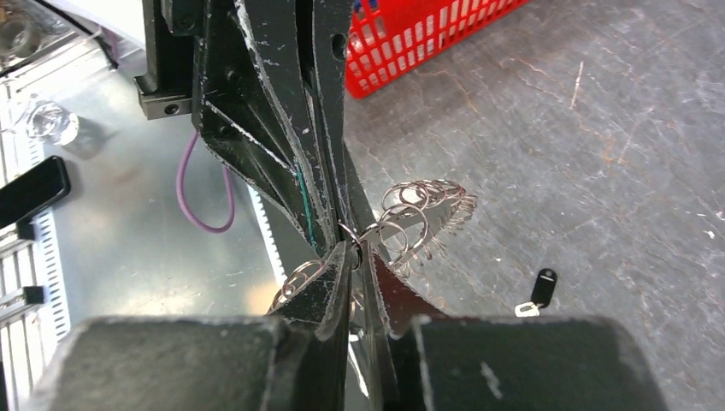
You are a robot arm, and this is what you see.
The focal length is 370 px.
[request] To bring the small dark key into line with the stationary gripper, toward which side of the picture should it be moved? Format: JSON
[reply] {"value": "left"}
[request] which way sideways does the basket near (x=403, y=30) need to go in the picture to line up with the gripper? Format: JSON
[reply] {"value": "left"}
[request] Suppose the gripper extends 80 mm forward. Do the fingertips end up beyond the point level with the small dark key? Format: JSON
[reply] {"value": false}
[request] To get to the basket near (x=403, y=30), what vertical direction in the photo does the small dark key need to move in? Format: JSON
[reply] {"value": "up"}
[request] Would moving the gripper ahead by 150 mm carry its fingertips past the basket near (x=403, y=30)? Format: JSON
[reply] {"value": false}
